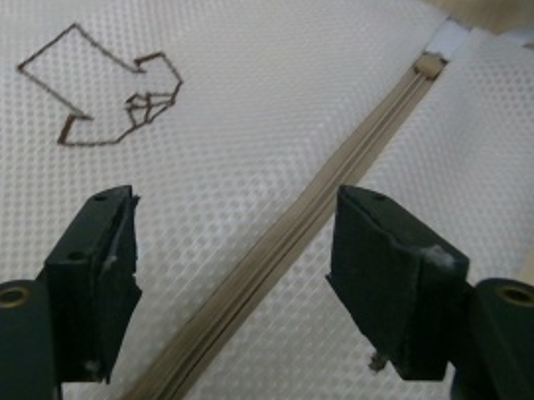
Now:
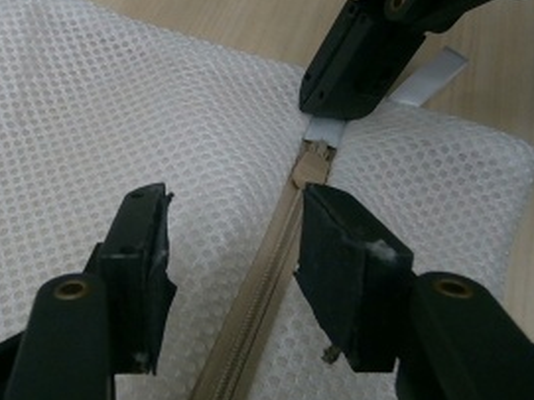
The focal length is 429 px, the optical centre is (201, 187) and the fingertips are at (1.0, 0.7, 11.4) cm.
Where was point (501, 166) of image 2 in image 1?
out of view
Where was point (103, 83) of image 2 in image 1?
out of view
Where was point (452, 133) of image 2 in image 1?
out of view
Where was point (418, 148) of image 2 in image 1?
[514, 69]
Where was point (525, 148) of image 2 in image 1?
out of view
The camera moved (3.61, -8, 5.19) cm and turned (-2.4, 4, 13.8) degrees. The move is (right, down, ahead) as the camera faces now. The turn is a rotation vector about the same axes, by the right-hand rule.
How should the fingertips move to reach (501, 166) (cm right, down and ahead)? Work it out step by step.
In image 1: out of view, so can't triangulate
Estimated depth: about 14.4 cm
Right of the camera = (x - centre x) * depth / focal length = (501 - 201) * 14.4 / 429 = 10.1 cm
Down from the camera = (y - centre y) * depth / focal length = (166 - 187) * 14.4 / 429 = -0.7 cm
From the fingertips = (right, down, depth) - fingertips = (10.1, -0.7, 14.4) - (1.0, 0.7, 11.4) = (9.1, -1.4, 3.0) cm
Would closing now pinch that exact spot? no
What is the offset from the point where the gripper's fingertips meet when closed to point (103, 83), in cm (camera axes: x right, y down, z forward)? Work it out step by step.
In image 1: out of view, so can't triangulate
Estimated depth: about 16.9 cm
Right of the camera = (x - centre x) * depth / focal length = (103 - 201) * 16.9 / 429 = -3.9 cm
Down from the camera = (y - centre y) * depth / focal length = (83 - 187) * 16.9 / 429 = -4.1 cm
From the fingertips = (right, down, depth) - fingertips = (-3.9, -4.1, 16.9) - (1.0, 0.7, 11.4) = (-4.9, -4.8, 5.5) cm
Would closing now pinch that exact spot? no
